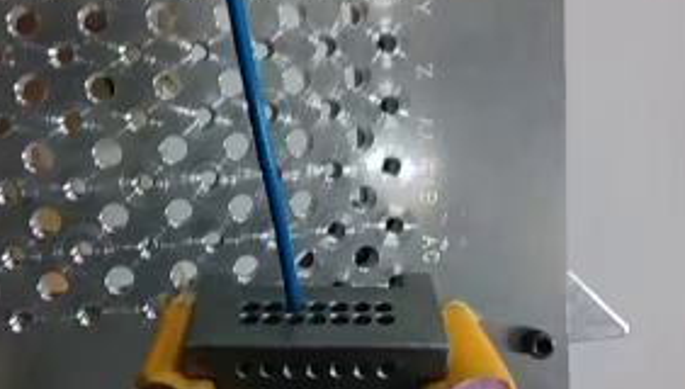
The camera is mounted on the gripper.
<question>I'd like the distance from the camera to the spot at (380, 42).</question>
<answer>23.8 cm</answer>
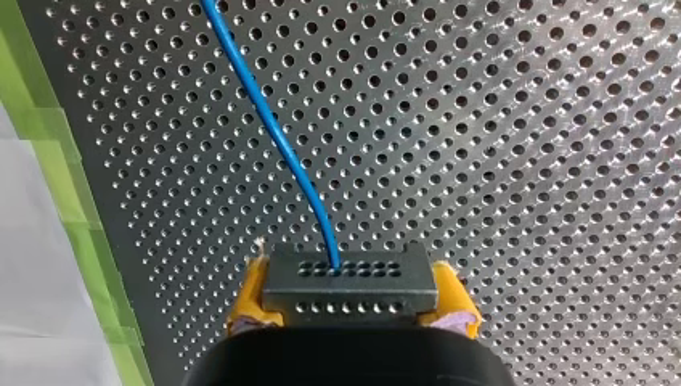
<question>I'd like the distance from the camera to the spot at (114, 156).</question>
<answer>40.7 cm</answer>
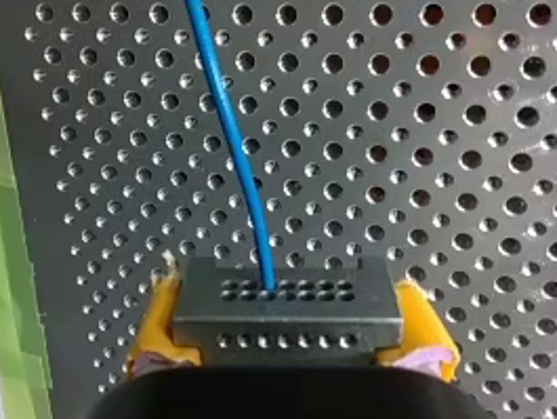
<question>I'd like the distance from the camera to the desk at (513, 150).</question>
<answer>26.8 cm</answer>
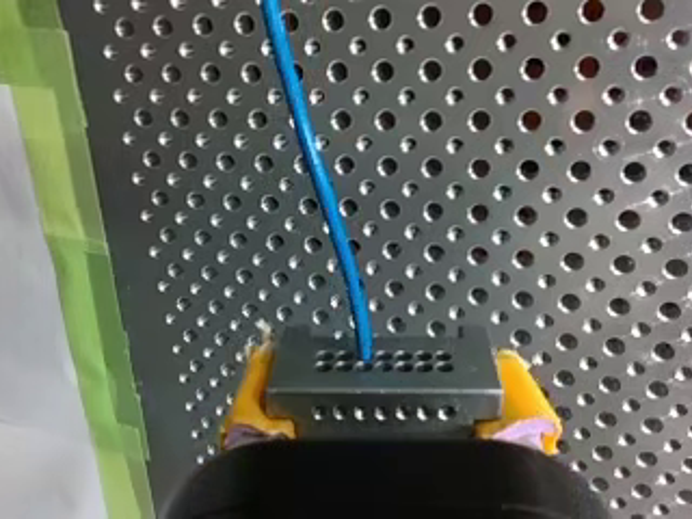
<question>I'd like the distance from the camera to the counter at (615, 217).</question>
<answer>26.4 cm</answer>
